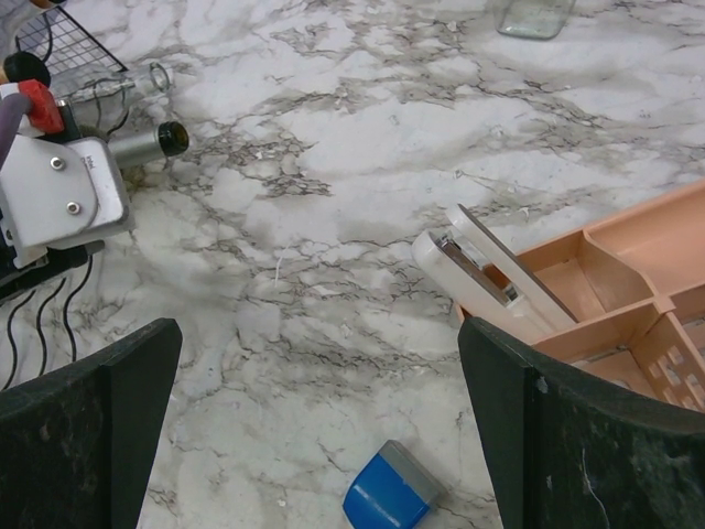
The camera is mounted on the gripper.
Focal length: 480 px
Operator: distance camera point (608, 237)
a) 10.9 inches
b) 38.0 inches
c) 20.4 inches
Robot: a
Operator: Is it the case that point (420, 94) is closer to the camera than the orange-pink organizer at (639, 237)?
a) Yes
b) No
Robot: b
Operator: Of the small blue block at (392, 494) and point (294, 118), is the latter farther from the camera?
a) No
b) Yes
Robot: b
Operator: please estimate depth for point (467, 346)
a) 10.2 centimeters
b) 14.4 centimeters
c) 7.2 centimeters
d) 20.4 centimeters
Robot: b
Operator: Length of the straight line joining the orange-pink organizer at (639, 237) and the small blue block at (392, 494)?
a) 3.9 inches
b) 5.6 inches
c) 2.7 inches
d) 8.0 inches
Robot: d
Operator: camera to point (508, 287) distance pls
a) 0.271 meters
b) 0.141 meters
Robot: a
